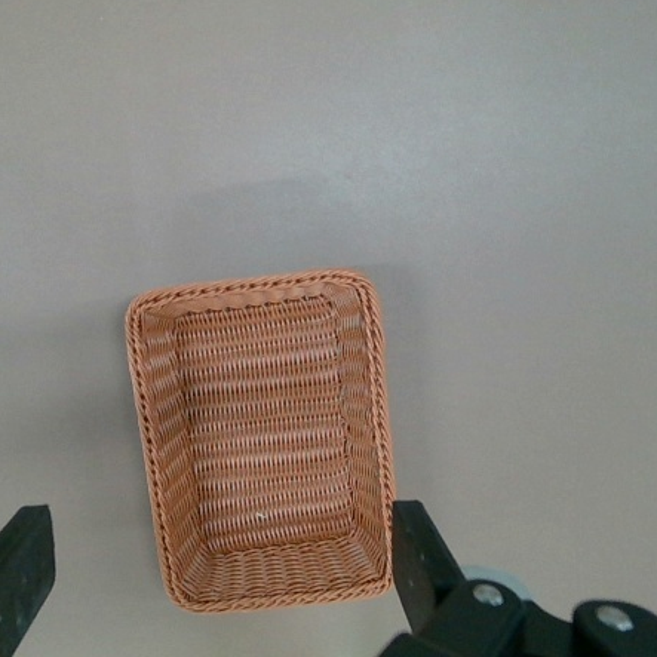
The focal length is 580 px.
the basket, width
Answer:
24.2 cm
